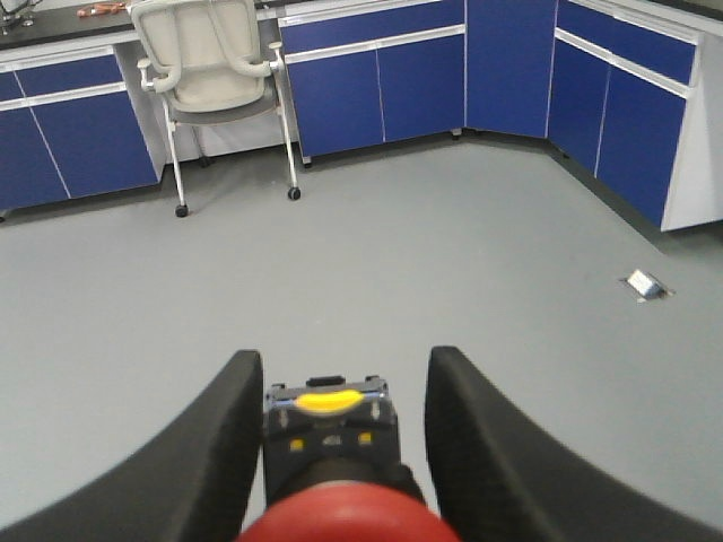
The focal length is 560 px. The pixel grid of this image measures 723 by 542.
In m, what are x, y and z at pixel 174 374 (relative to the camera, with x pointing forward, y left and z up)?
(1.611, 0.498, -0.369)

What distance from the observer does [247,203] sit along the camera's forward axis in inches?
93.77

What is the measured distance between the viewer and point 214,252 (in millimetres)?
2109

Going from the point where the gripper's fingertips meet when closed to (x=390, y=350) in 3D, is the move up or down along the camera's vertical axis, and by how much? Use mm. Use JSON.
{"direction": "down", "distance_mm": 266}

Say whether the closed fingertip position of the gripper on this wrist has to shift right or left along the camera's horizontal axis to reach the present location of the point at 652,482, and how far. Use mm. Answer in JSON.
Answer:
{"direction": "right", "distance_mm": 636}

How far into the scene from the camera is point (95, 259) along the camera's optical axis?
218.7 cm

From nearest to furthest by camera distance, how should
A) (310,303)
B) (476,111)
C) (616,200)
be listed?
(310,303)
(616,200)
(476,111)

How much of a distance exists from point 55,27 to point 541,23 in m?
1.92

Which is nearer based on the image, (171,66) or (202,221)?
(171,66)

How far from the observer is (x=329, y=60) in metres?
2.34

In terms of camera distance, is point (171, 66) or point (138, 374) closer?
point (138, 374)

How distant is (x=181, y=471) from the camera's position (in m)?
0.07

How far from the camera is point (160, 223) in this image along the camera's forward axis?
7.714 ft

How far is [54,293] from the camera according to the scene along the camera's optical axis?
203.1 cm

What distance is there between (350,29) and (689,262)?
150.1 centimetres

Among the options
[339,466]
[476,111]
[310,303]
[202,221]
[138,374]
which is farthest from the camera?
[476,111]

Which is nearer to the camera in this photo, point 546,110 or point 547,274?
point 547,274

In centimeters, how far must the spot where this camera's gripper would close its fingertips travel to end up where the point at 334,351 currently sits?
150.5

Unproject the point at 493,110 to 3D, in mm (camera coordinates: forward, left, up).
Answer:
(2485, -642, 602)

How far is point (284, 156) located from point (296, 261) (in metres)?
0.90

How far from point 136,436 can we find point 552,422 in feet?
3.40

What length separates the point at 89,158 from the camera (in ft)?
7.85

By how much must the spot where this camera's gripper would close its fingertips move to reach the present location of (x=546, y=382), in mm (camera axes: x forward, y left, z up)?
(1297, -499, -314)

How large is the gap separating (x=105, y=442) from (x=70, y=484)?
0.12m

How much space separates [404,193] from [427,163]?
0.27 meters

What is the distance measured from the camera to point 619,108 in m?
1.85

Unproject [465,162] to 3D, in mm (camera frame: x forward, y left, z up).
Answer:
(2429, -511, 365)
